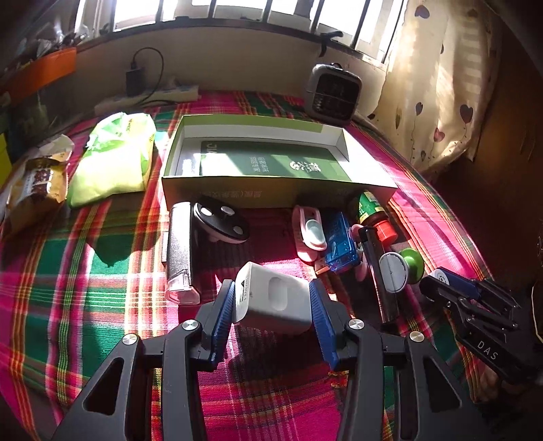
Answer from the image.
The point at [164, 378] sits 4.6 cm from the camera.
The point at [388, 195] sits 21.4 cm from the camera.
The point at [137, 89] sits 31.9 cm from the camera.
